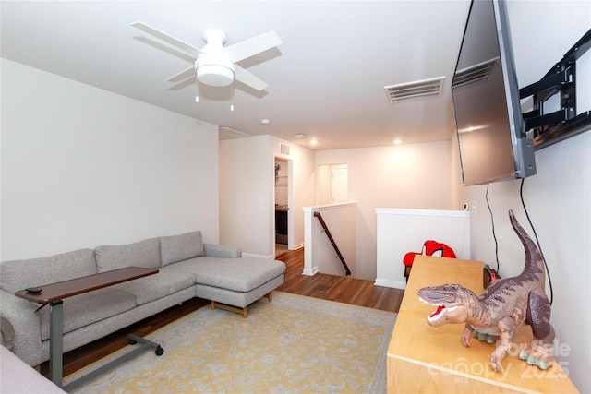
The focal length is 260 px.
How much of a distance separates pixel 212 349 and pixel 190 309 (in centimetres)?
92

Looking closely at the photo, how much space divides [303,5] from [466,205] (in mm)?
3284

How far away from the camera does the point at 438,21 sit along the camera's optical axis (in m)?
1.73

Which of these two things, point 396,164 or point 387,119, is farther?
point 396,164

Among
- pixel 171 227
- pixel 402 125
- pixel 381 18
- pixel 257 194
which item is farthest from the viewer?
pixel 257 194

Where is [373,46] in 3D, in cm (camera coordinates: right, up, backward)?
(61, 117, -203)

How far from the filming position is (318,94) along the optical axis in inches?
118

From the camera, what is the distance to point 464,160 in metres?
1.59

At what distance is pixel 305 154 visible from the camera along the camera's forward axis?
253 inches

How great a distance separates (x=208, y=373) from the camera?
75.5 inches

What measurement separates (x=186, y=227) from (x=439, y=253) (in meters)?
3.43

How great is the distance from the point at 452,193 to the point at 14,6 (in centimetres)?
626

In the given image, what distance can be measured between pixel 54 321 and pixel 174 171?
2.40 meters

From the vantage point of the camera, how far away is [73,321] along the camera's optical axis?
1909 millimetres

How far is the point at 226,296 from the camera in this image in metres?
2.75

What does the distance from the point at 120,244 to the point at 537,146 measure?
12.2 feet

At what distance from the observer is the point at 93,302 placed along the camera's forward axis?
2154mm

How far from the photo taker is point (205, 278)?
112 inches

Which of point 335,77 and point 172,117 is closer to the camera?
point 335,77

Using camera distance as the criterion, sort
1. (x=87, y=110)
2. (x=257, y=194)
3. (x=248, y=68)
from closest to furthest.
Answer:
(x=248, y=68) → (x=87, y=110) → (x=257, y=194)

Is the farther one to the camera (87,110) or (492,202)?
(87,110)

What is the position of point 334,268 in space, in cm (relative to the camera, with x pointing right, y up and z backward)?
(77, -139, -511)

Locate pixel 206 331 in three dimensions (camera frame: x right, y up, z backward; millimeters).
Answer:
(-849, -1284, -2488)
